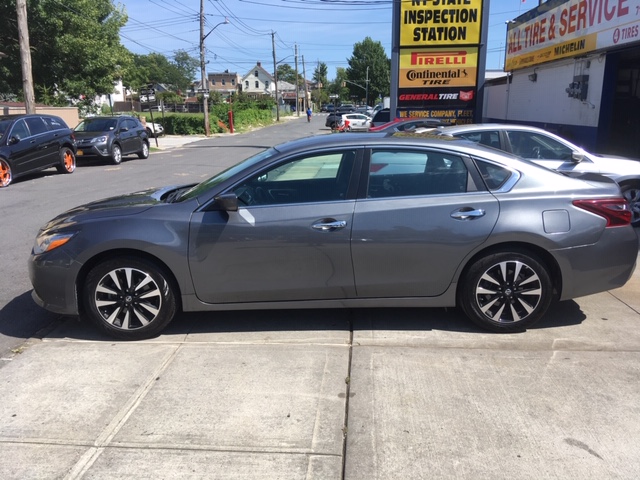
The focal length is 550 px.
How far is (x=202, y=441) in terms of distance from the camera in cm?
308

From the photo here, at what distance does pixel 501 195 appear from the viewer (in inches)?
169

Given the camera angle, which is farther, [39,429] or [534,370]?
[534,370]

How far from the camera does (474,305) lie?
4.35 m

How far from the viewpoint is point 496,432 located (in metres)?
3.12

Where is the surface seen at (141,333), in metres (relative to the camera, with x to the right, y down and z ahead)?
(-1.42, 0.74, 4.35)

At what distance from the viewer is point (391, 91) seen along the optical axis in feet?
51.5

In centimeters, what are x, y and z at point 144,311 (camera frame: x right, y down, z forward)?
(-138, 56, 430)

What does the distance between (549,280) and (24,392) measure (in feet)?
12.8

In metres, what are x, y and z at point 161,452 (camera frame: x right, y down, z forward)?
(-0.86, 1.16, 2.99)

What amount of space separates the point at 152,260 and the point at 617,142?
46.0 ft

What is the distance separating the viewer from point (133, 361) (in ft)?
13.3

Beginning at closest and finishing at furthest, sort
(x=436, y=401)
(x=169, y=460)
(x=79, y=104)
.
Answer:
(x=169, y=460)
(x=436, y=401)
(x=79, y=104)

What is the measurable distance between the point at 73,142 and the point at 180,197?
13312 mm

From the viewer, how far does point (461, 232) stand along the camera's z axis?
4.20m

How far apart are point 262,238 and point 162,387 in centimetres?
128

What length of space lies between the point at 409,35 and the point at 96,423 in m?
13.9

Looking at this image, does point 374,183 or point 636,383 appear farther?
point 374,183

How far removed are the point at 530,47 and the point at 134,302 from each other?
16.9 metres

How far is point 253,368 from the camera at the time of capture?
153 inches

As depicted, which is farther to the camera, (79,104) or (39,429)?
(79,104)

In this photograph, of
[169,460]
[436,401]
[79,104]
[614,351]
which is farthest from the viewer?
[79,104]

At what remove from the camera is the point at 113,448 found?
119 inches
